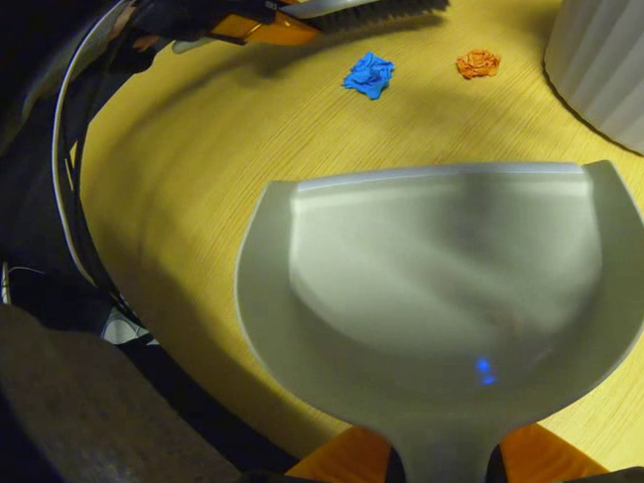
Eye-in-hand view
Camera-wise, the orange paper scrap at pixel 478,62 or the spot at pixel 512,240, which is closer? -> spot at pixel 512,240
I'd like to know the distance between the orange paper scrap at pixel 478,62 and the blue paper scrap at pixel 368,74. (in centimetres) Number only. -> 9.9
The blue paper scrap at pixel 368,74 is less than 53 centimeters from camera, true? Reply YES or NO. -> YES
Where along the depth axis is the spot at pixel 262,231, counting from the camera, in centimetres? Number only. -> 18.5
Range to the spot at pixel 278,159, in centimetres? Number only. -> 28.1
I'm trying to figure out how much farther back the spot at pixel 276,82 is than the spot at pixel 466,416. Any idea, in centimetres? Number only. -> 21.3
